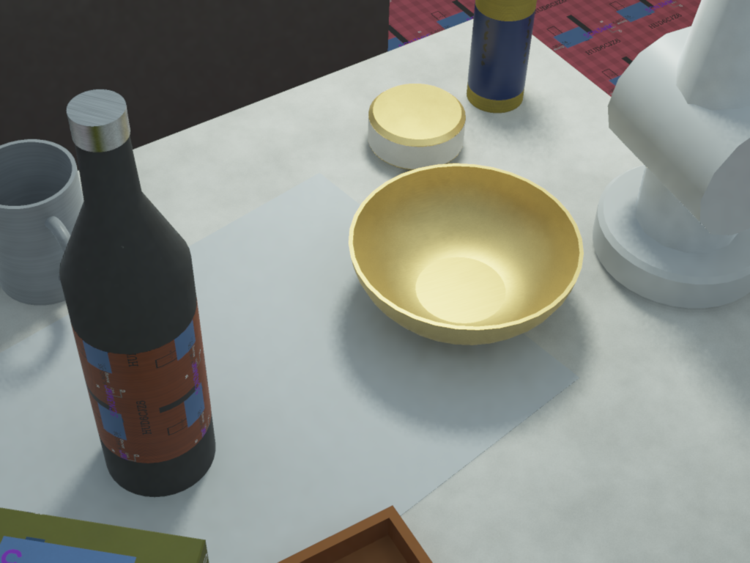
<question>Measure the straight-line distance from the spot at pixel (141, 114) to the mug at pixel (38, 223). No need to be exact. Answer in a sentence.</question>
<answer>It's about 47cm.</answer>
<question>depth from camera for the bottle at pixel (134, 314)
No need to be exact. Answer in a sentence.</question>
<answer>That's 67cm.</answer>
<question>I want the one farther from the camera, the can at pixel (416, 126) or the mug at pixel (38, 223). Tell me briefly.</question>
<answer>Farther: the can</answer>
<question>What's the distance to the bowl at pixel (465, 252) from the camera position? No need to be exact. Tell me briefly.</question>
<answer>Maybe 96cm.</answer>
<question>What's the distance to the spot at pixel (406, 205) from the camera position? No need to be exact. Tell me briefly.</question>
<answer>Estimated at 96cm.</answer>
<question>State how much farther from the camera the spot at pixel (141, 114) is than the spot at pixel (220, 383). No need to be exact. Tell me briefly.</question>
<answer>43cm behind.</answer>
